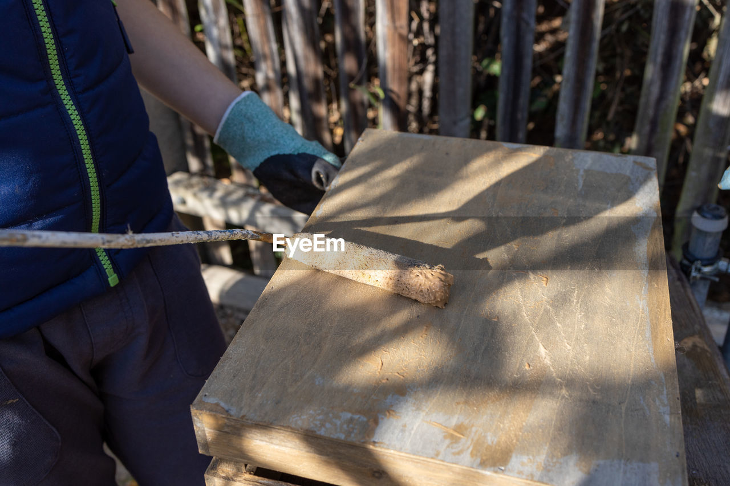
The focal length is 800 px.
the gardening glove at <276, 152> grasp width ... 8.0 cm
